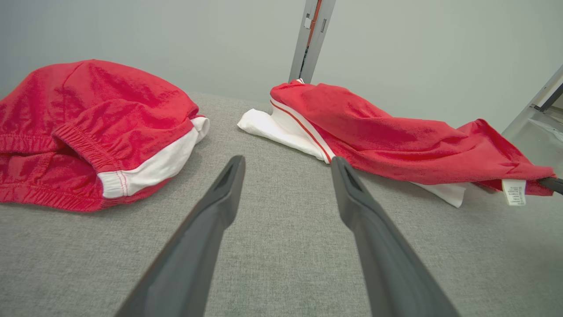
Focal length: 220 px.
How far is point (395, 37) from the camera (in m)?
0.651
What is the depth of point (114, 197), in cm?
17.1
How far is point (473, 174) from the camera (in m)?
0.240
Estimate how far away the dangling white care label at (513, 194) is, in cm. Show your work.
Real size ~ 3.0 cm
Edges: (513, 179), (513, 205)
Size in pixels = 205 - 179 = 26 px
Distance from the camera = focal length * real size / size in pixels = 220 * 3.0 / 26 = 25.4 cm
